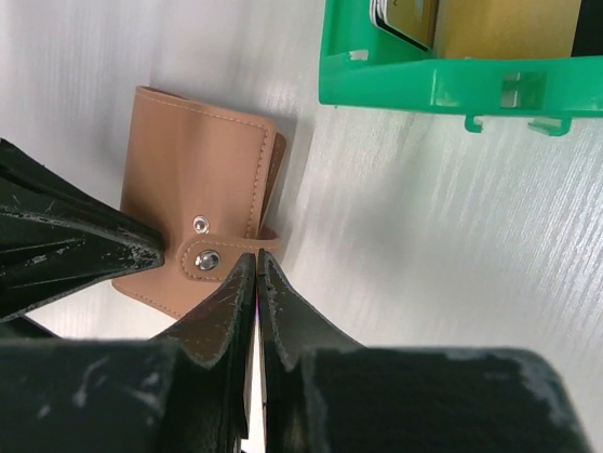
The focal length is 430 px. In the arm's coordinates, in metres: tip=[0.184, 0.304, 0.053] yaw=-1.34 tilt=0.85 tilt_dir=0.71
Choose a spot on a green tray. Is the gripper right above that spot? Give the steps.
Green tray: at (372, 69)
Spot straight below the gripper: (303, 237)
Gap right in the picture: about 0.042 m
Gap up in the picture: about 0.060 m
Picture right, in the arm's axes = (cos(yaw), sin(yaw)) = (cos(-1.34), sin(-1.34)) = (0.229, -0.973)
Picture up, in the arm's axes = (-sin(yaw), cos(yaw)) = (0.973, 0.229)
Move = gap right * picture right + gap up * picture up = 0.042 * (0.229, -0.973) + 0.060 * (0.973, 0.229) = (0.068, -0.027) m
New position = tip + move = (0.184, 0.304) + (0.068, -0.027) = (0.252, 0.277) m
Length of the move = sqrt(0.068^2 + (-0.027)^2) = 0.073 m
Lined up (within 0.02 m)? 0.073 >= 0.02, so no
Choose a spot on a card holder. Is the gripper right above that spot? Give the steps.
Card holder: at (204, 162)
Spot straight below the gripper: (303, 237)
Gap right in the picture: about -0.037 m
Gap up in the picture: about 0.033 m
Picture right, in the arm's axes = (cos(yaw), sin(yaw)) = (cos(-1.34), sin(-1.34)) = (0.229, -0.973)
Picture up, in the arm's axes = (-sin(yaw), cos(yaw)) = (0.973, 0.229)
Move = gap right * picture right + gap up * picture up = -0.037 * (0.229, -0.973) + 0.033 * (0.973, 0.229) = (0.024, 0.044) m
New position = tip + move = (0.184, 0.304) + (0.024, 0.044) = (0.208, 0.348) m
Length of the move = sqrt(0.024^2 + 0.044^2) = 0.050 m
Lined up (within 0.02 m)? 0.050 >= 0.02, so no
